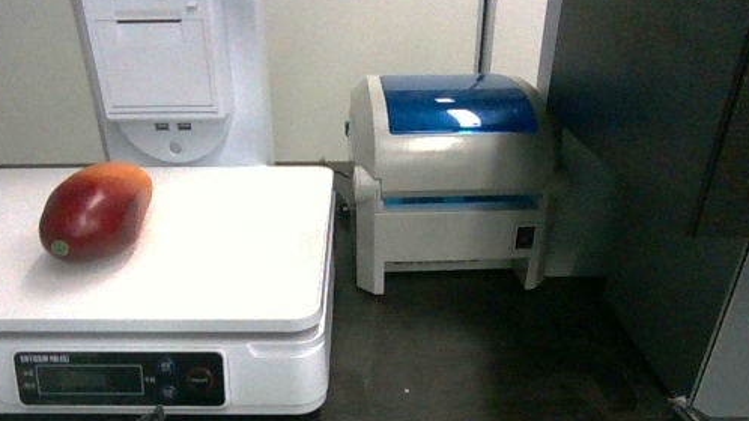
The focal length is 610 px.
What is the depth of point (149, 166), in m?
0.69
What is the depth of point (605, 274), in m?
0.56
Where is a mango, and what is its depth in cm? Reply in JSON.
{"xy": [95, 212], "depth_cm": 39.8}
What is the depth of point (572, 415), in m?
0.42
